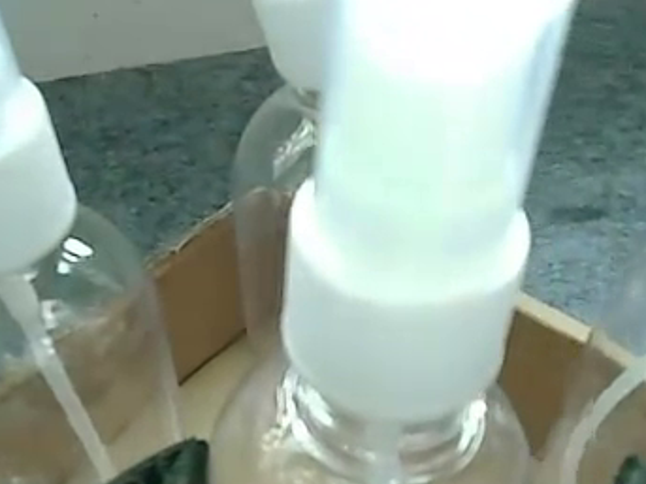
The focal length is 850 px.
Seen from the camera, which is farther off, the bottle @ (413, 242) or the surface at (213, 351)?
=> It's the surface at (213, 351).
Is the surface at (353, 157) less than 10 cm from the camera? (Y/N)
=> Y.
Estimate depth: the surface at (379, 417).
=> About 8.2 cm.
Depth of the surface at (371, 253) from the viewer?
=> I'd estimate 7.1 cm.
